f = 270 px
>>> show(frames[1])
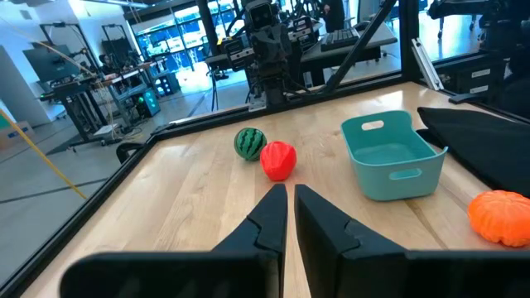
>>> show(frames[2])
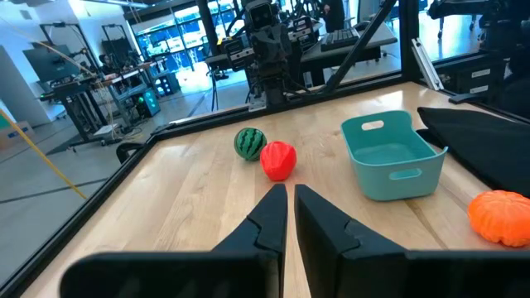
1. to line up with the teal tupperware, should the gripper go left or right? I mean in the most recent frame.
Right.
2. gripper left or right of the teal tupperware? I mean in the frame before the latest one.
Left.
